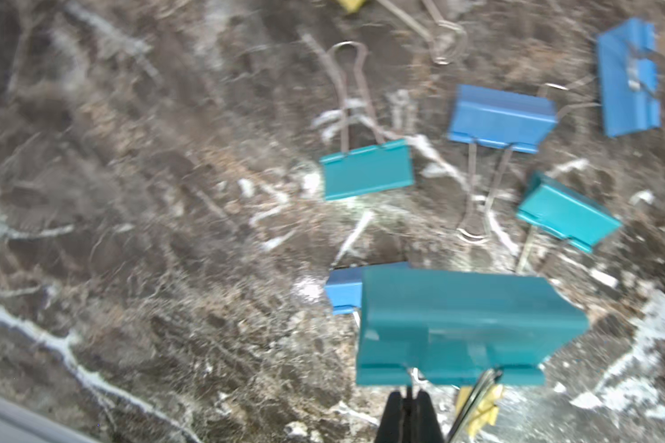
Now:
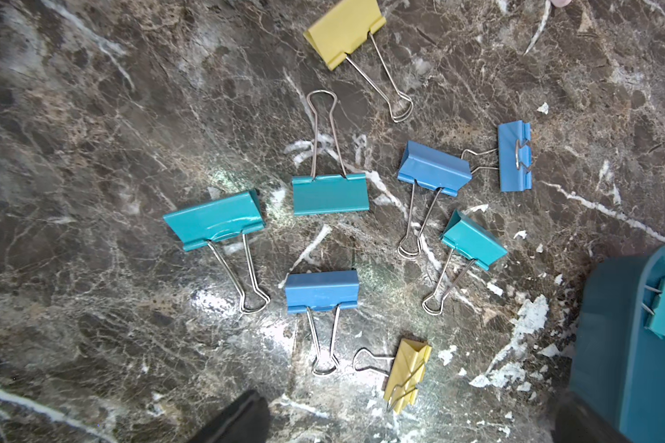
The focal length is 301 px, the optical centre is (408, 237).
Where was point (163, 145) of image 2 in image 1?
[193, 141]
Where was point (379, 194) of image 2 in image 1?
[428, 163]
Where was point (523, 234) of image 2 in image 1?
[647, 196]
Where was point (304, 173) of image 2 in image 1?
[335, 150]
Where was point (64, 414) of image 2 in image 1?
[152, 406]
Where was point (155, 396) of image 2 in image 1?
[221, 395]
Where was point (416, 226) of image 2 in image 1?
[480, 200]
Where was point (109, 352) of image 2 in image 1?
[177, 352]
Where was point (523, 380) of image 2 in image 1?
[655, 403]
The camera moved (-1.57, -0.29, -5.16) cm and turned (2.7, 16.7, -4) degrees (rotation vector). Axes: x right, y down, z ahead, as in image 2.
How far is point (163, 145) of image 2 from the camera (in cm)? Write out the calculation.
In image 1: (193, 141)
Lens distortion: small
Without the rotation = (193, 141) rotated by (-2.7, -16.7, 4) degrees = (37, 106)
Shift in x = 37 - 163 = -126 px
Pixels from centre = 37 - 408 = -371 px
Depth = (focal length × move right - pixels from centre × move ahead) / shift = (301 × (-1.57) - (-371) × (-5.16)) / (-126) = (-472.57 - 1914.36) / (-126) = -2386.93 / (-126) = 18.9 cm
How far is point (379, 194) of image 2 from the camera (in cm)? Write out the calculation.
In image 1: (428, 163)
Lens distortion: small
Without the rotation = (428, 163) rotated by (-2.7, -16.7, 4) degrees = (344, 175)
Shift in x = 344 - 379 = -35 px
Pixels from centre = 344 - 408 = -64 px
Depth = (focal length × move right - pixels from centre × move ahead) / shift = (301 × (-1.57) - (-64) × (-5.16)) / (-35) = (-472.57 - 330.24) / (-35) = -802.81 / (-35) = 22.9 cm
